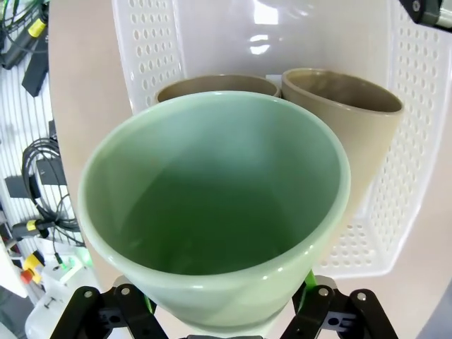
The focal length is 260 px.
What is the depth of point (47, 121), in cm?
45.2
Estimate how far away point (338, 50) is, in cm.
20.8
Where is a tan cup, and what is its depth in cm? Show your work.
Location: (209, 82)
Opposite edges: (161, 89), (276, 84)
Span in pixels = √((276 - 161)² + (89 - 84)²) = 115 px
Physical span ≈ 8.1 cm
Depth = focal length × physical span / span in pixels = 260 × 8.1 / 115 = 18.3 cm
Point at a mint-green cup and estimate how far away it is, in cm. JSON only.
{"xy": [214, 195], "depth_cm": 13.5}
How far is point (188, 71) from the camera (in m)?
0.240
